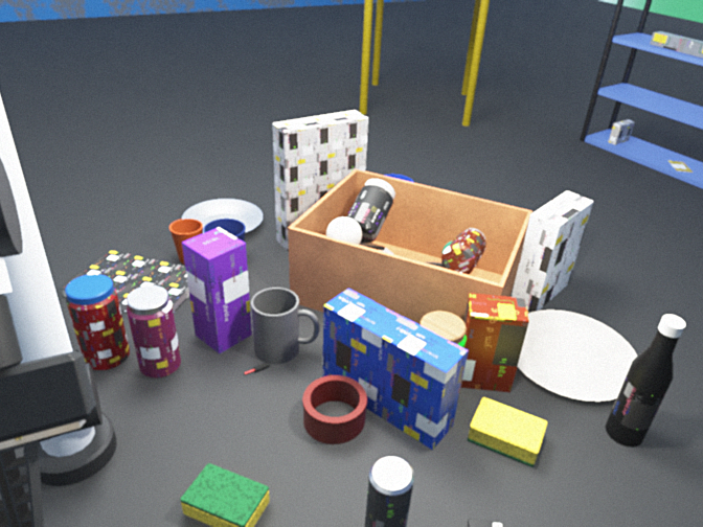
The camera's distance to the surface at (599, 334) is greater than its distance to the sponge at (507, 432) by 23.7 centimeters.
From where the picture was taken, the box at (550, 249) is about 106.4 centimeters away.
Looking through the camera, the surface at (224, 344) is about 102.1 centimeters away.
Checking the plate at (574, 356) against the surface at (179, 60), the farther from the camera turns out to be the surface at (179, 60).
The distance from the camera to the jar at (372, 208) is 113.9 centimeters.
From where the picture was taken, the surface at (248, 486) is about 76.7 centimeters away.
